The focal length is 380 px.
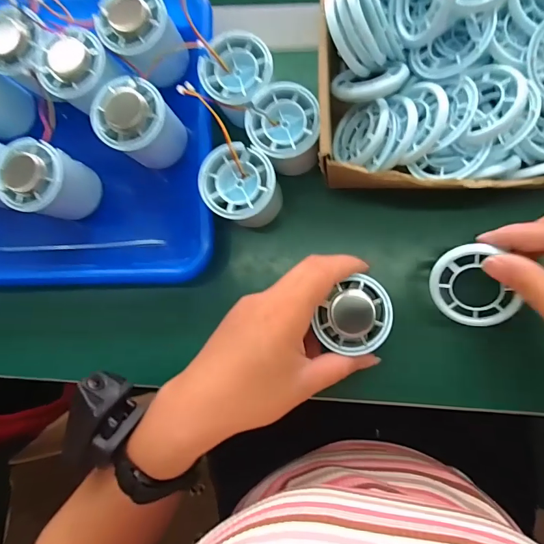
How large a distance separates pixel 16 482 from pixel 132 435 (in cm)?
60.7

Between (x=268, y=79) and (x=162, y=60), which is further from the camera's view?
(x=162, y=60)

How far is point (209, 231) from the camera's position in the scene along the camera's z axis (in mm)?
308

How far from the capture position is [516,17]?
0.777 feet

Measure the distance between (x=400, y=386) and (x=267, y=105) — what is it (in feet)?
0.891

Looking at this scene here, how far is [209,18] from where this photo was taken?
1.056 feet

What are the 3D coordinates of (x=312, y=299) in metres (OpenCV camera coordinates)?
(0.026, 0.017, 0.240)

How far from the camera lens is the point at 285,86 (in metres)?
0.280

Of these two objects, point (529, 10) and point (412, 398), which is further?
point (412, 398)

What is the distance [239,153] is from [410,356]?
0.774 feet

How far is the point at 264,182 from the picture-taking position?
0.921ft

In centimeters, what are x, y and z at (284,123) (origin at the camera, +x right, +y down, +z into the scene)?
(1.1, -11.2, 28.5)

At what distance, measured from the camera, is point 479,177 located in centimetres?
23.9

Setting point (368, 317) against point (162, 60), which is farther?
point (162, 60)

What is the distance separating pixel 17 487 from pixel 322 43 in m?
0.832

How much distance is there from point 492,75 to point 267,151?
162 mm

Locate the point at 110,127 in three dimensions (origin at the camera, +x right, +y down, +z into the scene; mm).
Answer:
(-119, -108, 297)

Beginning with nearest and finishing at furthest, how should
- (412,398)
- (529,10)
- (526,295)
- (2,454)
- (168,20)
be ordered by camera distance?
(526,295), (529,10), (168,20), (412,398), (2,454)

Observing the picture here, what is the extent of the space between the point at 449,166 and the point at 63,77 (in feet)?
0.967

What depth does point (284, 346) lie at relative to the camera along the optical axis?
0.766 feet

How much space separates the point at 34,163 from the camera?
0.987ft

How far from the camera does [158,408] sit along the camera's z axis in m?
0.261

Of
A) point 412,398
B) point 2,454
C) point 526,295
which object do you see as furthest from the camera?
point 2,454
